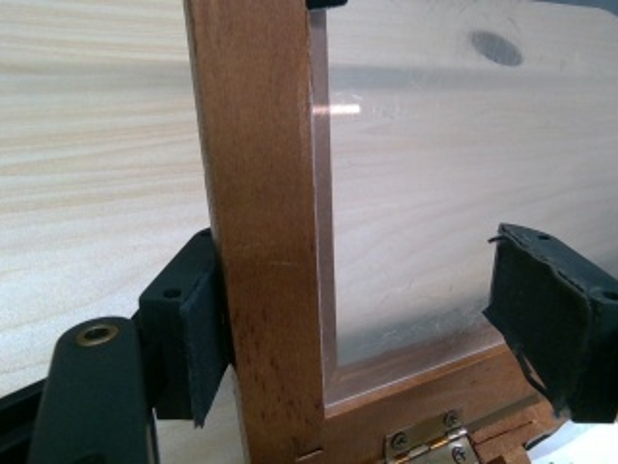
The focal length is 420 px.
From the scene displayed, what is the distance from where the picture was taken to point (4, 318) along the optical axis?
0.145 meters

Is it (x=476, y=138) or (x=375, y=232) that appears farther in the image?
(x=476, y=138)

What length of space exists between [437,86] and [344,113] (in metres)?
0.086

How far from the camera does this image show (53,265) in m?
0.158

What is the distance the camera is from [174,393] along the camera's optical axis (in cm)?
7.1

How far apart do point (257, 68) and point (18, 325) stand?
0.422ft

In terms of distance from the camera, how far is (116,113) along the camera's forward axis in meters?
0.205

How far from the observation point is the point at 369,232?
0.654ft

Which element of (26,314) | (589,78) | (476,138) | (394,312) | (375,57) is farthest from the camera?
(589,78)

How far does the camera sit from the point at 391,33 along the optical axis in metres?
0.312

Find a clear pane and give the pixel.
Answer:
[524,174]

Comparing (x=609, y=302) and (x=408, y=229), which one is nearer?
(x=609, y=302)

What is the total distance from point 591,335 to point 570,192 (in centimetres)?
23.0

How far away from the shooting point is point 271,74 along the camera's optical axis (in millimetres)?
70

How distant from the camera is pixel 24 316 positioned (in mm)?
146

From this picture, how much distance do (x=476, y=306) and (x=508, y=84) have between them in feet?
0.688

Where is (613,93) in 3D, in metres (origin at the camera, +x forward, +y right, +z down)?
(0.352, 0.269, -0.123)

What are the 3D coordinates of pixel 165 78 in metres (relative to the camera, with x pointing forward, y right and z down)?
(0.227, -0.076, -0.082)
